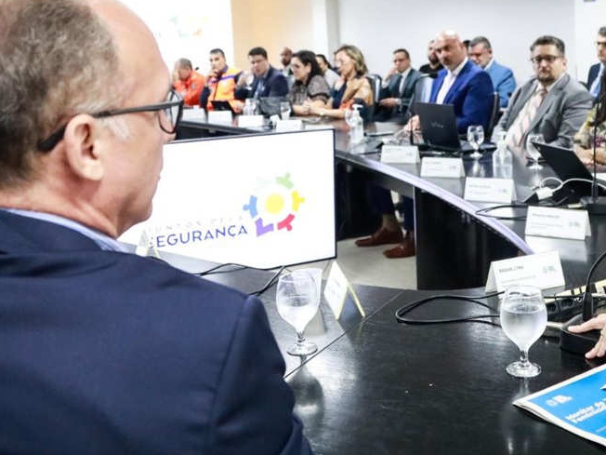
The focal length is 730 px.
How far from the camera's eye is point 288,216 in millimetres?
1763

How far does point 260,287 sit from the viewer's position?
1754 millimetres

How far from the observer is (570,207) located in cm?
231

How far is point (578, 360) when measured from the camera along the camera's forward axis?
4.08 ft

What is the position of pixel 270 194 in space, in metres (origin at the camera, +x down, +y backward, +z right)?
(-0.08, -1.73, -0.08)

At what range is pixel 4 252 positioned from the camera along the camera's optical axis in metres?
0.75

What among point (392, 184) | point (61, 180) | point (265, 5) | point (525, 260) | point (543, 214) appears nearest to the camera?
point (61, 180)

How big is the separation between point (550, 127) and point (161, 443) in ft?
11.7

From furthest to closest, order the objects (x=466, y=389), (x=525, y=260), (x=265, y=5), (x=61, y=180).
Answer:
(x=265, y=5), (x=525, y=260), (x=466, y=389), (x=61, y=180)

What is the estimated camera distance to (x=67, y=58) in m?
0.79

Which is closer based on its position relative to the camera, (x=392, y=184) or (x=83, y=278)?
(x=83, y=278)

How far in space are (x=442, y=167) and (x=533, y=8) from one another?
586 centimetres

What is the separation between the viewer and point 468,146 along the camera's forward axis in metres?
3.71

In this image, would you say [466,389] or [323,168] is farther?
[323,168]

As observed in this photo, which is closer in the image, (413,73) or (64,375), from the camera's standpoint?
(64,375)

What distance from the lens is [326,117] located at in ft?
18.7

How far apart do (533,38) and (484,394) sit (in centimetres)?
785

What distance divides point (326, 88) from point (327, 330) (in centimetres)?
572

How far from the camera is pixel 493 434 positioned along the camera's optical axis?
3.41ft

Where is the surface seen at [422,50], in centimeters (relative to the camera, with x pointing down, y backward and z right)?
(-256, -1023, 173)

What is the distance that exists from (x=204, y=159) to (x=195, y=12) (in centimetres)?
1307

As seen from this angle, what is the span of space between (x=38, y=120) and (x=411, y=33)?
10.1 metres

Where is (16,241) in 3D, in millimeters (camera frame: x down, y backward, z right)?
(12, -764, -285)
